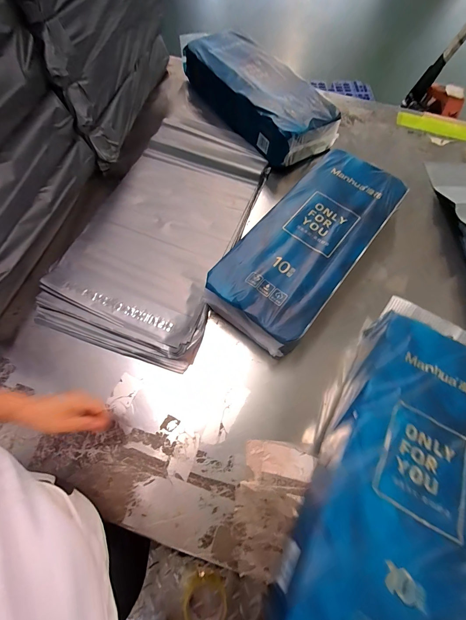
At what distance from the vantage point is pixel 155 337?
0.614 meters

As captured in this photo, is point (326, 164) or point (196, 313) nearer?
point (196, 313)

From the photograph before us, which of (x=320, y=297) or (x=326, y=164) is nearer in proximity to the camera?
(x=320, y=297)

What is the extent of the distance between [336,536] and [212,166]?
2.849 ft

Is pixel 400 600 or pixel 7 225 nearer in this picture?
pixel 400 600

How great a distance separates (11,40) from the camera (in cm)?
47.6

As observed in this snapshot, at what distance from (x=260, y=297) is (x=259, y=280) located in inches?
1.44

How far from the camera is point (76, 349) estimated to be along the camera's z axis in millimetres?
606

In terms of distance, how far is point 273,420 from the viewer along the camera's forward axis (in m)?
0.578

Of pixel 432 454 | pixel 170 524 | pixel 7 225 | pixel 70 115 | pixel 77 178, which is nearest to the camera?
pixel 432 454

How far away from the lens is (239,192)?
30.80 inches

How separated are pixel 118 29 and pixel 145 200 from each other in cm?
41.1

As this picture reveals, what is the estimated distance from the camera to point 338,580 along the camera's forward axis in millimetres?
351

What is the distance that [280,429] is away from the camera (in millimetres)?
572

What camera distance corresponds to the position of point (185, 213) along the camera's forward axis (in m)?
0.753

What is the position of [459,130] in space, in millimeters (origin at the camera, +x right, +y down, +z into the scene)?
(762, -605, 954)

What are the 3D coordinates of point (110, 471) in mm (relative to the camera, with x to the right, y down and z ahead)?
(-223, 296, 516)

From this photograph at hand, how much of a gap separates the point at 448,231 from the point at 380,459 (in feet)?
2.386

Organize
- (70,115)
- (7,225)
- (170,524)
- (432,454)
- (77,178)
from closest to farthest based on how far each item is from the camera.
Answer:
(432,454), (170,524), (7,225), (70,115), (77,178)

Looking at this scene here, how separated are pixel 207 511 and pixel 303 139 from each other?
0.913 meters

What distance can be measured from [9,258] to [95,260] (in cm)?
16.3

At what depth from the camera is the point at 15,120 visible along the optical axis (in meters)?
0.529

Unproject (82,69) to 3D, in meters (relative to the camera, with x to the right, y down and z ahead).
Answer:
(-0.334, -0.536, 0.629)
